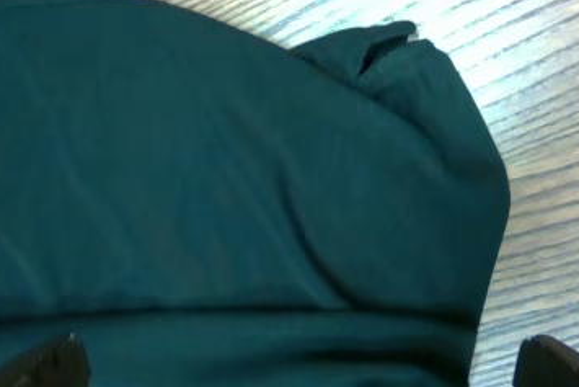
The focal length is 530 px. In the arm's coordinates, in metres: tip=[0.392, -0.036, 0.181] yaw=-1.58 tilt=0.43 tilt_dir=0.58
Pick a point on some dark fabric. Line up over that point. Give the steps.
Dark fabric: at (209, 196)
Spot straight below the gripper: (390, 210)
Gap right in the image ≈ -0.104 m
Gap up in the image ≈ 0.003 m
Image right, in the arm's axes = (cos(yaw), sin(yaw)) = (cos(-1.58), sin(-1.58)) = (-0.009, -1.000)
Image up, in the arm's axes = (-sin(yaw), cos(yaw)) = (1.000, -0.009)
Move = gap right × image right + gap up × image up = -0.104 × (-0.009, -1.000) + 0.003 × (1.000, -0.009) = (0.004, 0.104) m
Target = tip + move = (0.392, -0.036) + (0.004, 0.104) = (0.396, 0.068) m
Length of the move = √(0.004² + 0.104²) = 0.104 m
Lined up before moving (within 0.02 m)? 0.104 ≥ 0.02, so no
